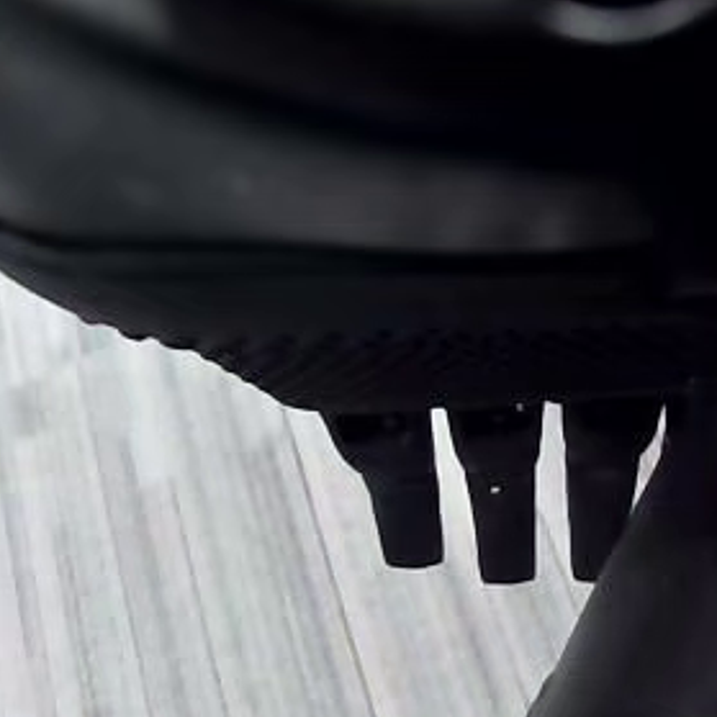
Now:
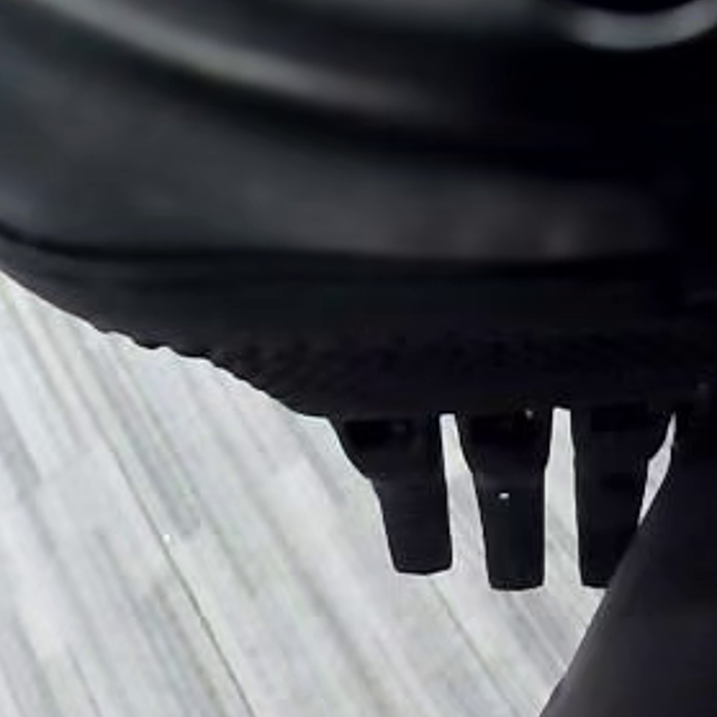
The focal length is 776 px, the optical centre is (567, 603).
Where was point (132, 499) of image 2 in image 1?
hidden
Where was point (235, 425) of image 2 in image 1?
hidden
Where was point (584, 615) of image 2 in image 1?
hidden
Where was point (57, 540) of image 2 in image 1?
[180, 377]
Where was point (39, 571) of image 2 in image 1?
[157, 402]
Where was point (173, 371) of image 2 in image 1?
hidden
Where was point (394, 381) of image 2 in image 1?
on the gripper
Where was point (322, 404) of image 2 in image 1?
on the gripper
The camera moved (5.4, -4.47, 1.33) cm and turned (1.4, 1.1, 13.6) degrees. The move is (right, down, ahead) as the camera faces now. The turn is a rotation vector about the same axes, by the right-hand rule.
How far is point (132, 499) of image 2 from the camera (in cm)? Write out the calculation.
Match in image 1: hidden, so can't triangulate
Depth ~ 72.3 cm
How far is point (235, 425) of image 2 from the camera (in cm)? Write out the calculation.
Match in image 1: hidden, so can't triangulate
Depth ~ 72.1 cm
